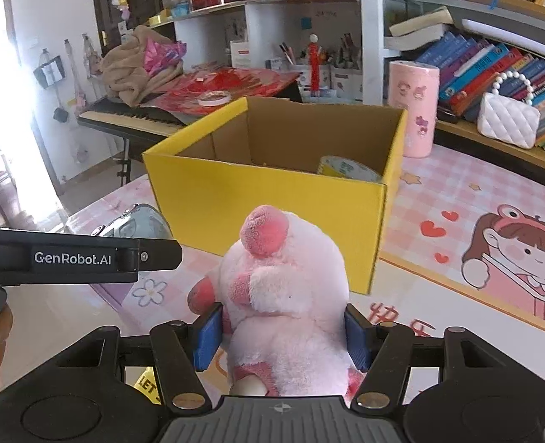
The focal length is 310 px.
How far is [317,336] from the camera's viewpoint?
109 millimetres

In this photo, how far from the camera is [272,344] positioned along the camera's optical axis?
106mm

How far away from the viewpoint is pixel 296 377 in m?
0.101

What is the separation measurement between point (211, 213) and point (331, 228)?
11.9 cm

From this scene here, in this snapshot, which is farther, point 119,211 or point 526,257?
point 119,211

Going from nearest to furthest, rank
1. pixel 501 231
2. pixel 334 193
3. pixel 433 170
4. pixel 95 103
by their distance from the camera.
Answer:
pixel 334 193
pixel 501 231
pixel 433 170
pixel 95 103

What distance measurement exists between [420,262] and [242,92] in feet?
1.887

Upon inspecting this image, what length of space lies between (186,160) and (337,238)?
0.149 meters

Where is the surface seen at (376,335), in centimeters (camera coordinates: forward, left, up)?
(9.3, -3.4, -3.6)

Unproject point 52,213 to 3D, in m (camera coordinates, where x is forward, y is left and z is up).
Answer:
(1.991, 1.698, 0.082)

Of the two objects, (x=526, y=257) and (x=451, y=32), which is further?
(x=451, y=32)

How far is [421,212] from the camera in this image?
37.2 centimetres

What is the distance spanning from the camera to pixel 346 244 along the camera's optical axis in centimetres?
25.0

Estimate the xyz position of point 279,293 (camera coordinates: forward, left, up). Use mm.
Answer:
(111, -3, -26)

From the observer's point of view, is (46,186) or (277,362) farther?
(46,186)

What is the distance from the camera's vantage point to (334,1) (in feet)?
2.571

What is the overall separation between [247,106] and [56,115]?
2315 millimetres

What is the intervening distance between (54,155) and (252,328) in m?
2.682

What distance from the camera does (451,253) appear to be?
1.006 feet

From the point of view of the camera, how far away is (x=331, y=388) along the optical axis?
10.3 centimetres

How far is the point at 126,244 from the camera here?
0.131 meters

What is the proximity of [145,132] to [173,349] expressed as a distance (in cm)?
75.4

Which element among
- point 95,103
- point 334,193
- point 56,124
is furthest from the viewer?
point 56,124
